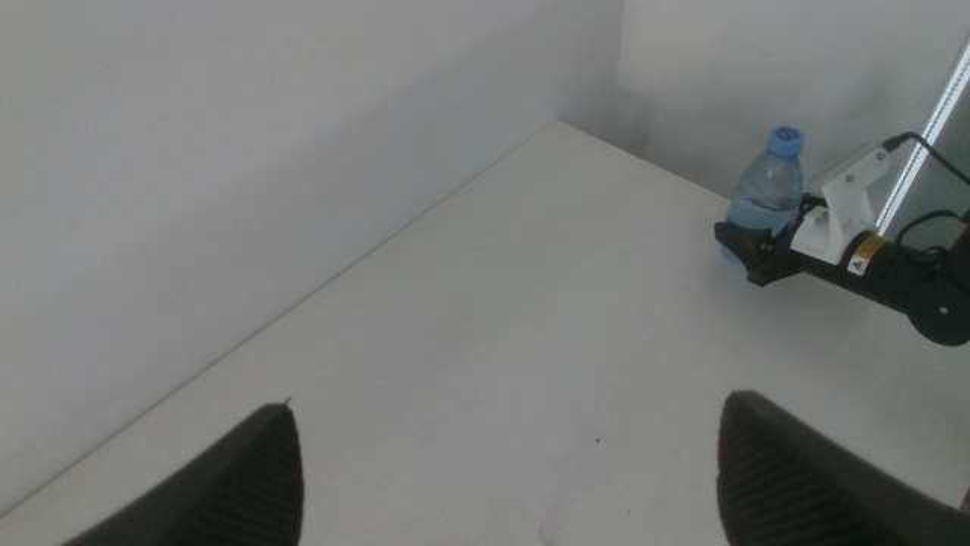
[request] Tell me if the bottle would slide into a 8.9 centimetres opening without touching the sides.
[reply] Yes
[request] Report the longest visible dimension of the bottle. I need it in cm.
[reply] 10.0 centimetres
